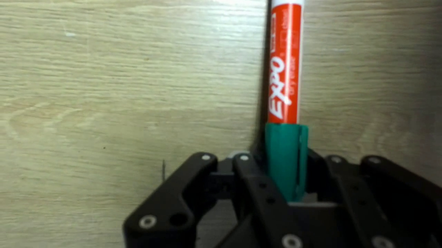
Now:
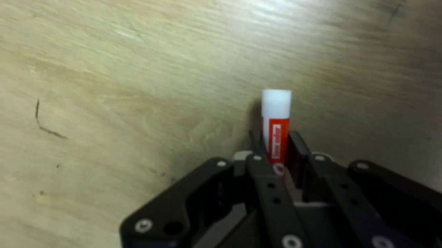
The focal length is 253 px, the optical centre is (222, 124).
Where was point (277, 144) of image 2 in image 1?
moved
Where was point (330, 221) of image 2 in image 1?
on the gripper
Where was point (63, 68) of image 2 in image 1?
[188, 111]
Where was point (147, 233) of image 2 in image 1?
on the gripper
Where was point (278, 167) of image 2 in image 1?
moved
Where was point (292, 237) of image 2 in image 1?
on the gripper
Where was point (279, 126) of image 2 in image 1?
moved
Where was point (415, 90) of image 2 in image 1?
out of view
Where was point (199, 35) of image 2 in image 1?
[349, 17]
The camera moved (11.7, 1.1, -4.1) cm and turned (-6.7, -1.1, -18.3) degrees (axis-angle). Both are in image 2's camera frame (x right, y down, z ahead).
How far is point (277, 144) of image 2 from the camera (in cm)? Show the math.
In image 1: it moved, so can't triangulate
Depth by eye ≈ 15.9 cm
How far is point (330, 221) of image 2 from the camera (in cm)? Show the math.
In image 1: it moves with the camera, so can't triangulate
Depth by eye ≈ 8.8 cm
